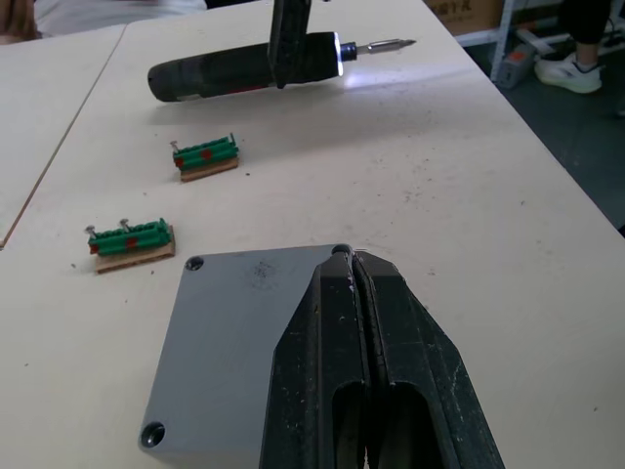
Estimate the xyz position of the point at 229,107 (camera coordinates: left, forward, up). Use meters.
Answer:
(0.076, 0.348, 0.113)

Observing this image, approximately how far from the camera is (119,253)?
24.3 cm

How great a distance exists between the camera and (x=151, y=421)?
12.8 centimetres

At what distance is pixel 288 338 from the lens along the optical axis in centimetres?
6.6

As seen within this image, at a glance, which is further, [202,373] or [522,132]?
[522,132]

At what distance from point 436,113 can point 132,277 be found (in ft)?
0.829

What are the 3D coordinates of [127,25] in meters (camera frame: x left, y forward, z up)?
(0.270, 0.555, 0.302)

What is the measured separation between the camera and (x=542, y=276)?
20.1cm

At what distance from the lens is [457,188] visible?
250 millimetres

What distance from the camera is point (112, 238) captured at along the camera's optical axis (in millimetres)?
236

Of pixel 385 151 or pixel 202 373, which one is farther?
pixel 385 151

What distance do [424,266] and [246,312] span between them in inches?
4.47

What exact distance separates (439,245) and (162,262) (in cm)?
16.8

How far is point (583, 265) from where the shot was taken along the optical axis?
0.202 m

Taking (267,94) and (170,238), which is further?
(267,94)

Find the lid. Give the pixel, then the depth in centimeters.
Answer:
[234, 333], 13.6 centimeters

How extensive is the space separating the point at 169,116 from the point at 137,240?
0.533ft

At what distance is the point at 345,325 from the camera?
6.6 cm
